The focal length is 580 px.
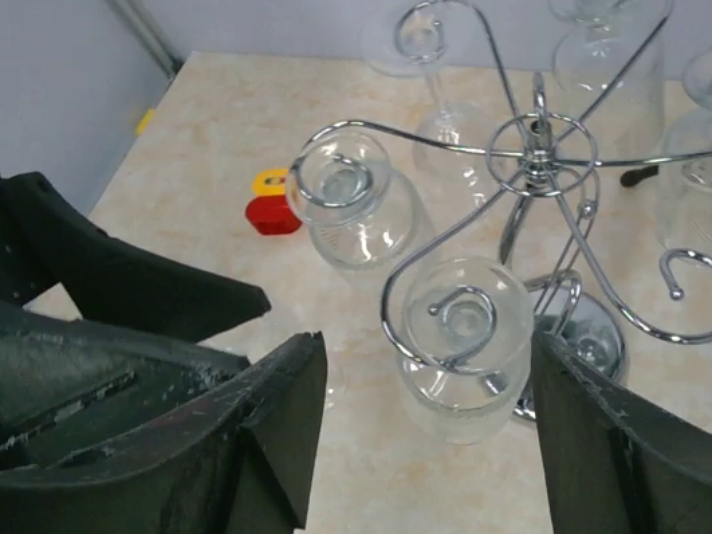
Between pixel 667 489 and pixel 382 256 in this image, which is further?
pixel 382 256

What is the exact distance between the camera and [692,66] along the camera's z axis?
267 millimetres

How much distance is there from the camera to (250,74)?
90.4 centimetres

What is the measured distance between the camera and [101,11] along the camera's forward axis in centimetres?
89.0

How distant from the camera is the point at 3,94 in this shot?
793 millimetres

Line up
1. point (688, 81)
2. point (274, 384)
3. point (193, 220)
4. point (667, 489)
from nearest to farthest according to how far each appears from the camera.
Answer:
point (667, 489) < point (274, 384) < point (688, 81) < point (193, 220)

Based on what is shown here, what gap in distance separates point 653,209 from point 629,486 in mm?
607

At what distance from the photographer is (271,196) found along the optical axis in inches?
28.53

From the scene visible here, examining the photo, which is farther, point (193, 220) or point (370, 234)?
point (193, 220)

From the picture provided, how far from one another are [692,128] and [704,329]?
32.8cm

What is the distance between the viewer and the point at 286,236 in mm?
733

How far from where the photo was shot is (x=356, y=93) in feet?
2.686

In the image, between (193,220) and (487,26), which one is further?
(193,220)

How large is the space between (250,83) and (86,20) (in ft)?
0.772

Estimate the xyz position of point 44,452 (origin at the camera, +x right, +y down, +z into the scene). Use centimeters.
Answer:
(-9.1, 5.5, 18.6)

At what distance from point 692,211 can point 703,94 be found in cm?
6.5

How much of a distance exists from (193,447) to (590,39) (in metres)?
0.317

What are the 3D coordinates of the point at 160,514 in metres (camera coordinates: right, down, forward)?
(-0.020, 0.026, 0.065)

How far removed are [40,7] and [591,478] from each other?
928mm

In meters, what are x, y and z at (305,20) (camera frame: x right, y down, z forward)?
(-0.068, -0.344, 0.823)

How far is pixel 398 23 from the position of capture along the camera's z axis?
13.47 inches

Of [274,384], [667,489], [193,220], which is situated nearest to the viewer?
[667,489]

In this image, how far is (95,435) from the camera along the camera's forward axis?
0.190 meters
